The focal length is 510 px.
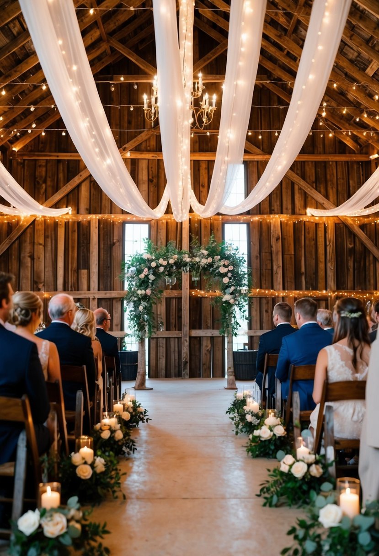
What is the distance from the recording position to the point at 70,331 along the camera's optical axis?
381 cm

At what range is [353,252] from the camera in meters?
11.2

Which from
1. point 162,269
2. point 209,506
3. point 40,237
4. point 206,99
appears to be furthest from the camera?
point 40,237

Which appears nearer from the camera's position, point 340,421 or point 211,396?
point 340,421

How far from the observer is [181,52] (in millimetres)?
5688

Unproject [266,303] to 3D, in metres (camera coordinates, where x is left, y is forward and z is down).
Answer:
(-1.64, 10.88, 0.55)

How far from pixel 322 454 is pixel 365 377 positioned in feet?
1.74

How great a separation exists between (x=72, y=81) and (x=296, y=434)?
3.23m

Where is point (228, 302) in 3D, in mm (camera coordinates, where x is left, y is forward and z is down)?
(-690, 9000, 421)

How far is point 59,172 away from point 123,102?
210 centimetres

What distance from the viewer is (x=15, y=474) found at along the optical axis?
233 centimetres

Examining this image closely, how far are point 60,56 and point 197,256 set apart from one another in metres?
5.88

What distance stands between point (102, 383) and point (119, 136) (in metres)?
7.60

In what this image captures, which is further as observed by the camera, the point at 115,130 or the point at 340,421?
the point at 115,130

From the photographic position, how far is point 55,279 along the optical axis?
422 inches

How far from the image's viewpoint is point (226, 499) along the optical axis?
10.4 ft

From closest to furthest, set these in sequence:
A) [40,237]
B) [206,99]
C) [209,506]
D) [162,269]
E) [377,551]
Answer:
[377,551] < [209,506] < [206,99] < [162,269] < [40,237]

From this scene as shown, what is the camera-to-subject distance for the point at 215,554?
238cm

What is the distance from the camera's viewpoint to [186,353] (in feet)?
34.1

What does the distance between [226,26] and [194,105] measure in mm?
1790

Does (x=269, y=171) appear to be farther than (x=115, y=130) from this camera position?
No

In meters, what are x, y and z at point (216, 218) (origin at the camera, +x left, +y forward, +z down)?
(-0.59, 11.01, -1.28)

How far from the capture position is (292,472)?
2887mm
